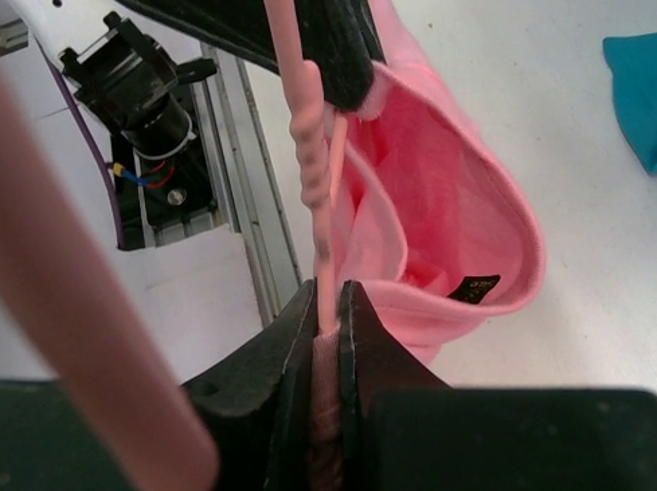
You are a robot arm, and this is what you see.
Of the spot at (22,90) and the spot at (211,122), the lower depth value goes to the spot at (211,122).
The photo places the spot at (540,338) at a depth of 16 inches.
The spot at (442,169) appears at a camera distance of 7 inches.
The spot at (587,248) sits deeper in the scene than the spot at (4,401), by 15 inches.
